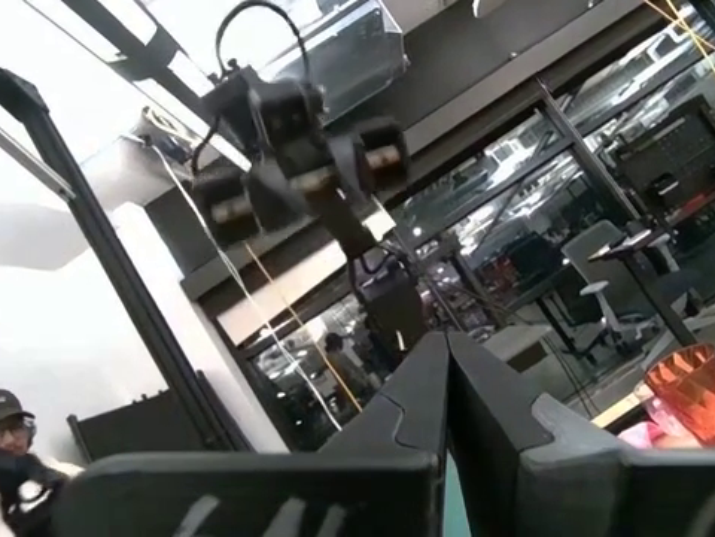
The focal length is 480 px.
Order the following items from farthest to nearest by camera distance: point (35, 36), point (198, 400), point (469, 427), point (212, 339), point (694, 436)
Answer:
point (212, 339) → point (35, 36) → point (198, 400) → point (694, 436) → point (469, 427)

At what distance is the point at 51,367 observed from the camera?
3364 mm

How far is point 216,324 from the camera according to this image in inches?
177.22

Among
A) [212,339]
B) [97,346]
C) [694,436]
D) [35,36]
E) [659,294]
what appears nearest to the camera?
[694,436]

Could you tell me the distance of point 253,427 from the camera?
4.020m

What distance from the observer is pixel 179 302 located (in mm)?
4347

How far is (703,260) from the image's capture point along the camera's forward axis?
3.809 m

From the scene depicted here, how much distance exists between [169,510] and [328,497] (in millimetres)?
12

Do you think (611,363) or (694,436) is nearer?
(694,436)

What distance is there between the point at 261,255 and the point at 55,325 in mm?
1615

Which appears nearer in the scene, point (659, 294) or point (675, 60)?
point (659, 294)

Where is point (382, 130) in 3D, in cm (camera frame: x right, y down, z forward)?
(2.3, -12.6, 44.3)

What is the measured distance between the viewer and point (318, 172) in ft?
1.375

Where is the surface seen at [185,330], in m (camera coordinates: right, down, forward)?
(-1.451, 0.527, 4.272)

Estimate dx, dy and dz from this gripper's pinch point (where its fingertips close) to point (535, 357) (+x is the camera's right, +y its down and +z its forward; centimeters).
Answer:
(42.9, 20.5, 107.7)

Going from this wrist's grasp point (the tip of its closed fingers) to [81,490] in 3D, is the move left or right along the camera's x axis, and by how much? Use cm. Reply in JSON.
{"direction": "left", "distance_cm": 4.1}

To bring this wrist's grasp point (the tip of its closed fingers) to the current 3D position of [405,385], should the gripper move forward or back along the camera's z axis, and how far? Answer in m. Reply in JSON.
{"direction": "back", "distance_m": 0.031}

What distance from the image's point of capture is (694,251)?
383.2 centimetres

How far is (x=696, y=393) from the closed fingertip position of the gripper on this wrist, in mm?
582

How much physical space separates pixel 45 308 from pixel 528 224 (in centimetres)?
370.9

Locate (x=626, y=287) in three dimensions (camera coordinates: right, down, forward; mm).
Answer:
(1892, 131, 3237)

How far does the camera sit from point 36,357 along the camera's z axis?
3312 mm

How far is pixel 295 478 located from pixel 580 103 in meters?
4.537

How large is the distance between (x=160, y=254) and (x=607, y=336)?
12.931ft

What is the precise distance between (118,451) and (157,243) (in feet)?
6.111

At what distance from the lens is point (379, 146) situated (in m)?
0.439

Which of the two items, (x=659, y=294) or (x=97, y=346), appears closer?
(x=659, y=294)
